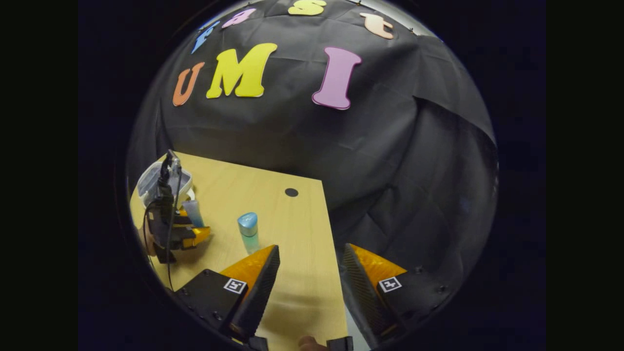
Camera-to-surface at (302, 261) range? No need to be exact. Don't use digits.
Forty centimetres
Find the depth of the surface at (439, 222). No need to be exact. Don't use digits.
Fifty-three centimetres
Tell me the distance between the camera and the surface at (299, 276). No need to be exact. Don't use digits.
Thirty-five centimetres
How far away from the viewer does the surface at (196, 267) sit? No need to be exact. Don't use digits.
Twenty-eight centimetres
